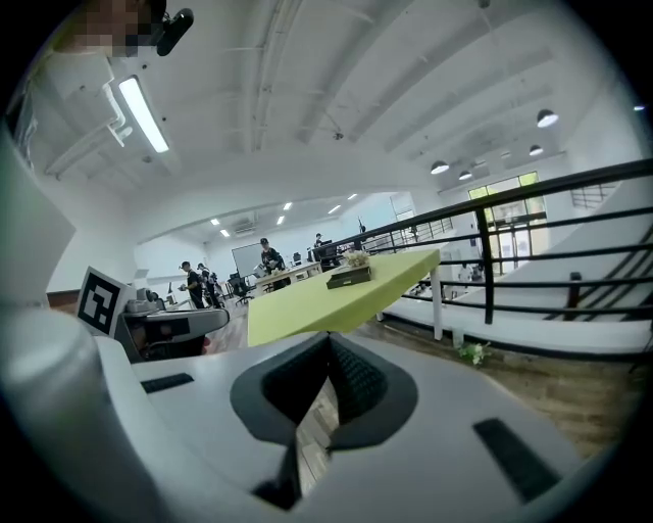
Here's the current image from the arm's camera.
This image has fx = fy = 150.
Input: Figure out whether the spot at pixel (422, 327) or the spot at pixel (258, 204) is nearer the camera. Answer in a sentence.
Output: When the spot at pixel (258, 204) and the spot at pixel (422, 327) are compared by distance to the camera, the closer is the spot at pixel (422, 327).
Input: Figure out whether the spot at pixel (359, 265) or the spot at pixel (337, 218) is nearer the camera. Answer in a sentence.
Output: When the spot at pixel (337, 218) and the spot at pixel (359, 265) are compared by distance to the camera, the closer is the spot at pixel (359, 265).
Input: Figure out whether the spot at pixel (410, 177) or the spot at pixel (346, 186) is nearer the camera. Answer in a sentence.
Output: When the spot at pixel (346, 186) and the spot at pixel (410, 177) are compared by distance to the camera, the closer is the spot at pixel (346, 186).
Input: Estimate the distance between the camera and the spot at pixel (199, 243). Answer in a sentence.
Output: Measured from the camera, the spot at pixel (199, 243) is 4.85 m away.
